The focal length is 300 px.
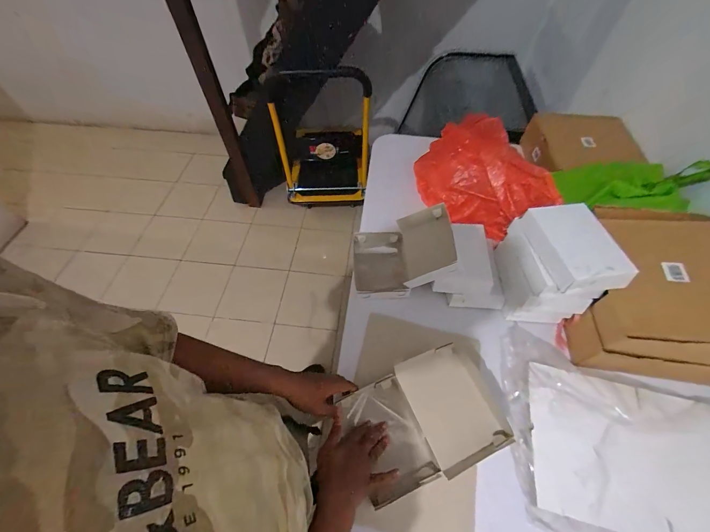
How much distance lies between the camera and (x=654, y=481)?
0.480 metres

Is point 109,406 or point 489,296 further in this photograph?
point 489,296

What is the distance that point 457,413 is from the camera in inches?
20.32

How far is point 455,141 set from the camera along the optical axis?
763 millimetres

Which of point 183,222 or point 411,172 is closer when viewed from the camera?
point 411,172

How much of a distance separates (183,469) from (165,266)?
1.529 metres

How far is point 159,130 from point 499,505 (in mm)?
2295

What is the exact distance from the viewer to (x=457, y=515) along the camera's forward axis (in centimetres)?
45.1

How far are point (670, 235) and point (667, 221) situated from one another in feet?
0.108

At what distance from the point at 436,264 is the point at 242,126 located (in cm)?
122.2

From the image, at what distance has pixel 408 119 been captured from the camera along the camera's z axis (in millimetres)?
1709

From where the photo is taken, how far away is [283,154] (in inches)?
60.60

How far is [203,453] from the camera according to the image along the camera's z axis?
220 mm

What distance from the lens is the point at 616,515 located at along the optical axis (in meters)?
0.459

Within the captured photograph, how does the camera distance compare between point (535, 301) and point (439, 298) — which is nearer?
point (535, 301)

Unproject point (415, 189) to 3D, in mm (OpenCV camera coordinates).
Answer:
(171, -215, 845)

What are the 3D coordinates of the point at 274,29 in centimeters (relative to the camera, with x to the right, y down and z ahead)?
(-27.4, -80.9, 102.9)

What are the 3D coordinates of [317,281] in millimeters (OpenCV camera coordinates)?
(-179, 73, 1469)

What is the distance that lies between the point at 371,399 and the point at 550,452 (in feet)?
1.020

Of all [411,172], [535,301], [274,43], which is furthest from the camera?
[274,43]

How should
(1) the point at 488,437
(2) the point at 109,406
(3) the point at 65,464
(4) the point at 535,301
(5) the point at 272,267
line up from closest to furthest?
(3) the point at 65,464 < (2) the point at 109,406 < (1) the point at 488,437 < (4) the point at 535,301 < (5) the point at 272,267

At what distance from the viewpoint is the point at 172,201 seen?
166.1cm

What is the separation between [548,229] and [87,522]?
63.9 centimetres
